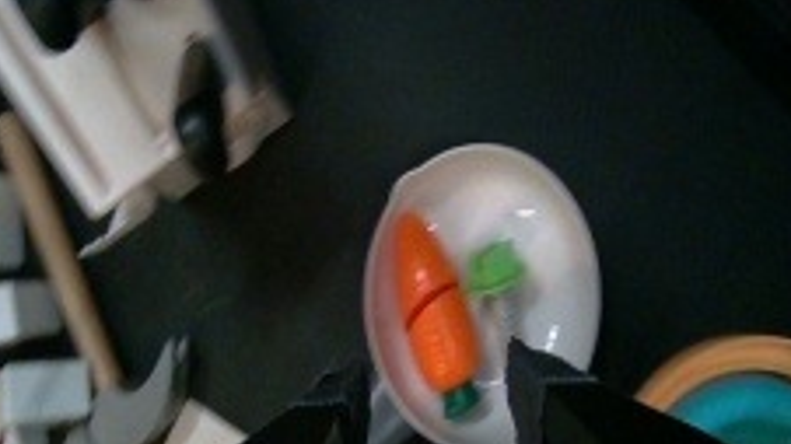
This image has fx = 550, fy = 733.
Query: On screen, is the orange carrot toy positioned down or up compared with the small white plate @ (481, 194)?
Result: Down
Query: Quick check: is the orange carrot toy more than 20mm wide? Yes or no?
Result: Yes
